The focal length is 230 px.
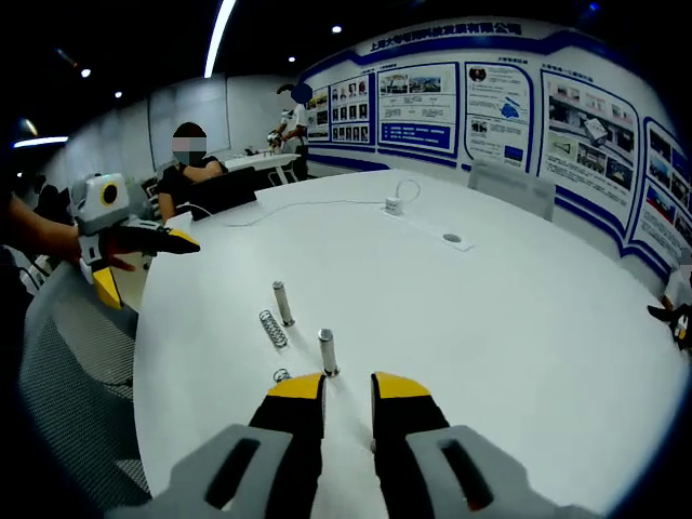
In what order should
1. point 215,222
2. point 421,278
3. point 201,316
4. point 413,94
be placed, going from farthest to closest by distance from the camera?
1. point 413,94
2. point 215,222
3. point 421,278
4. point 201,316

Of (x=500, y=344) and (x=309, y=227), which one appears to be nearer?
(x=500, y=344)

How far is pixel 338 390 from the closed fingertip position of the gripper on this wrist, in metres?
0.081

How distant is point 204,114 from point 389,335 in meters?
4.940

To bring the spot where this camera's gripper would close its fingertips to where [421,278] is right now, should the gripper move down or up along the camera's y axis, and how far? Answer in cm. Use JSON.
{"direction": "up", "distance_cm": 4.6}

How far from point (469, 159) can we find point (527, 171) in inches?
23.73

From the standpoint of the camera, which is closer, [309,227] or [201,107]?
[309,227]

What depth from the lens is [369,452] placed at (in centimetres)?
13.6

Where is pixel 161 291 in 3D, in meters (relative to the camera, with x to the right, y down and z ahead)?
(-0.330, 0.041, 0.296)

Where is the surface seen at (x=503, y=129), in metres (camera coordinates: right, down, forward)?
(1.340, -1.213, 1.376)

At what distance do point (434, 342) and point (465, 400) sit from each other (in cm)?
7.8

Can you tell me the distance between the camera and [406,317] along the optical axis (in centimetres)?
26.5

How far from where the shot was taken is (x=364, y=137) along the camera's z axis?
2842 mm

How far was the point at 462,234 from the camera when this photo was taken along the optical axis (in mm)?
470

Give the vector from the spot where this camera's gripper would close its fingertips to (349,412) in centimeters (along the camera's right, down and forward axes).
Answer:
(-0.4, 6.3, 4.3)

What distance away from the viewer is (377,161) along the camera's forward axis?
9.349 ft

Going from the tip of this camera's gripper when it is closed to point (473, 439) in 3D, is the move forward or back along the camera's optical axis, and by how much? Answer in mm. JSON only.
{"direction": "back", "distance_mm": 82}

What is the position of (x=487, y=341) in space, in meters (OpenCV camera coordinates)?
(0.162, 0.087, 0.225)

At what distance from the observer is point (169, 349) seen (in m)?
0.204

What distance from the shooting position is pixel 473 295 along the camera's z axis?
0.294 meters

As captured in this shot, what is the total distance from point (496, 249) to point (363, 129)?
3.047 m

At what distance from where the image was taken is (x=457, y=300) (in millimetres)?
288

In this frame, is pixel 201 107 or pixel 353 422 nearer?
pixel 353 422

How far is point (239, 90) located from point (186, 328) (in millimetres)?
4989

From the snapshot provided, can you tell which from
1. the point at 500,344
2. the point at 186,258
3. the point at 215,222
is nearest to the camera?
the point at 500,344

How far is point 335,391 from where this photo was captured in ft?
0.609

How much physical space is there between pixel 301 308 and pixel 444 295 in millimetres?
195
